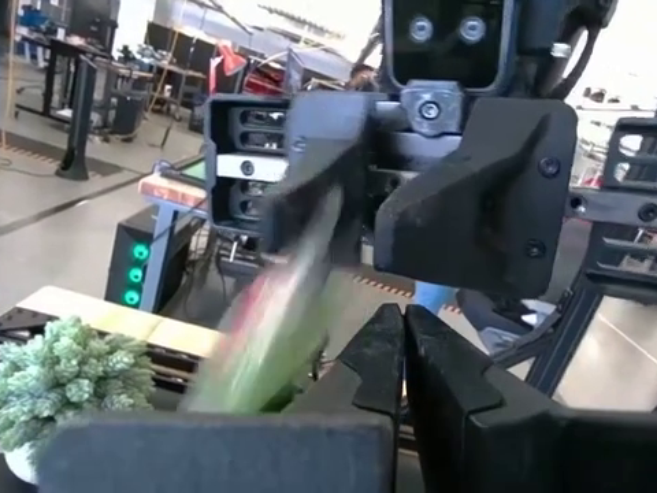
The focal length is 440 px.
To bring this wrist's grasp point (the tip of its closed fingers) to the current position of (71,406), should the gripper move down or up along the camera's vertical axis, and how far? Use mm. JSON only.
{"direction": "down", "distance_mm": 124}

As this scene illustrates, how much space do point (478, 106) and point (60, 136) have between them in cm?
559.7

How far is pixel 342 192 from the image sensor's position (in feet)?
0.441

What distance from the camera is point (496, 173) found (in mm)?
127

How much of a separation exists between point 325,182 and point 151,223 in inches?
86.98

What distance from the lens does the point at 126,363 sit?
44.9cm

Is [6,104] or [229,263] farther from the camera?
[6,104]

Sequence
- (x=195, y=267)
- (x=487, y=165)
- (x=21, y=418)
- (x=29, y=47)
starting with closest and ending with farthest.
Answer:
(x=487, y=165) → (x=21, y=418) → (x=195, y=267) → (x=29, y=47)

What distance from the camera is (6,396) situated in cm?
41.9

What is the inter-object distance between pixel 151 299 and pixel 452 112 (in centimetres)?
191.0

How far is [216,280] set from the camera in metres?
2.745

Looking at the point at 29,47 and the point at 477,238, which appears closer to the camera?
the point at 477,238

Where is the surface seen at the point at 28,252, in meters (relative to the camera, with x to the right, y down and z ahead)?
(-1.704, 0.035, 2.654)

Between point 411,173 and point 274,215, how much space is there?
0.273 ft

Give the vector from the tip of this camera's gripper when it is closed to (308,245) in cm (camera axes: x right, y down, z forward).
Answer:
(-2.4, -2.0, 0.5)

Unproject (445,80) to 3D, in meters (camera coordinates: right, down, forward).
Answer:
(0.045, -0.064, 0.168)

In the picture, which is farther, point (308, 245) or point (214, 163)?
point (214, 163)

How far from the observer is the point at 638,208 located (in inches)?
5.28

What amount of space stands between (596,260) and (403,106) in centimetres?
9.0

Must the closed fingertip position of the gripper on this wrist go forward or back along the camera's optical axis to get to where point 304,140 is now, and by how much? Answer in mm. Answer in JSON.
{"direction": "forward", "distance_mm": 50}

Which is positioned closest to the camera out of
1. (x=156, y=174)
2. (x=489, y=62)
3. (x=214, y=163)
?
(x=489, y=62)

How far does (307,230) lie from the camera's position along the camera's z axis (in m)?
0.113

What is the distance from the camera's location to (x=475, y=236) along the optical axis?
0.130 m

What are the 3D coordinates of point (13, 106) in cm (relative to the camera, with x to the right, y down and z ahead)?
(-317.0, -141.6, 472.3)

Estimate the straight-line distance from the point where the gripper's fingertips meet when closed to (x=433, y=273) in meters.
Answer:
0.017

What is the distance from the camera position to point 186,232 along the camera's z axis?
2.236 metres

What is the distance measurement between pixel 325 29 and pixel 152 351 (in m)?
4.518
